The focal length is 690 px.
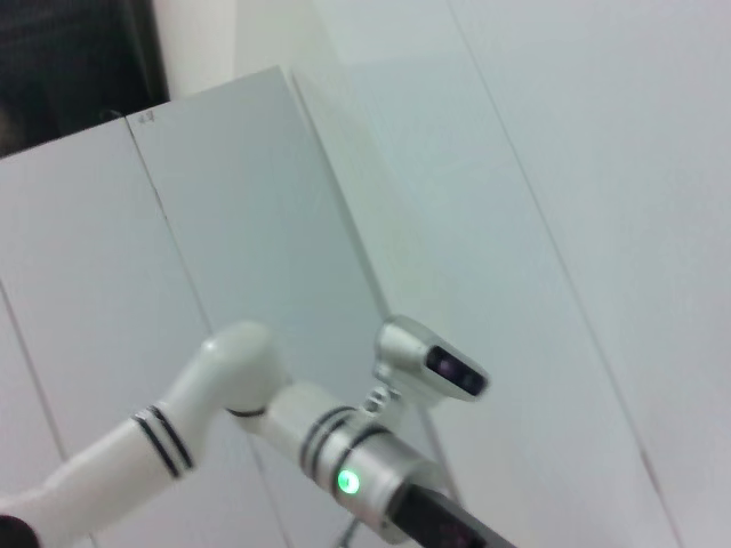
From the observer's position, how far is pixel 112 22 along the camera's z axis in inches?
152.93

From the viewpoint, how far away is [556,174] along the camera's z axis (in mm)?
658

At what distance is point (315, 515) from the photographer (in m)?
1.470

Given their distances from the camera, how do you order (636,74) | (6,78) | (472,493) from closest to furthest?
(636,74)
(472,493)
(6,78)

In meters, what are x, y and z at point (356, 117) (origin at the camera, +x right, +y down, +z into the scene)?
(-0.026, -0.258, 1.118)

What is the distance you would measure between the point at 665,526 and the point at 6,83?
13.349 feet

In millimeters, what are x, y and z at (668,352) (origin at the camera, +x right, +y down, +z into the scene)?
(256, 66, 605)

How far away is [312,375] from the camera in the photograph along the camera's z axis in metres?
1.474

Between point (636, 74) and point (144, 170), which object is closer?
point (636, 74)

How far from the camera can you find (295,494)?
1.468m

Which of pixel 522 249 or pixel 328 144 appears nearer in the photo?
pixel 522 249

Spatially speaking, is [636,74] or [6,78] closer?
[636,74]

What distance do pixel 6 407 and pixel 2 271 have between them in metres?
0.270

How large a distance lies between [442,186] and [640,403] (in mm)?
372

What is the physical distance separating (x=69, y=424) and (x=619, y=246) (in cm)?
118.3

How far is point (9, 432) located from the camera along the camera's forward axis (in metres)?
1.376

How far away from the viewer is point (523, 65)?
0.641 meters

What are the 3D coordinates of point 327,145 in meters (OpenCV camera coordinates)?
(-0.089, -0.254, 1.343)

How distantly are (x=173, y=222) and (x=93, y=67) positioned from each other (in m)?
2.854

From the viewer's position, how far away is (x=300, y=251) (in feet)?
4.850

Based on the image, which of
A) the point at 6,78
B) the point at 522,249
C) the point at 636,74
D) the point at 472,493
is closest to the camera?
the point at 636,74

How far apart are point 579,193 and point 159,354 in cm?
104.2

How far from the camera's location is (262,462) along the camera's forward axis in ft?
4.799
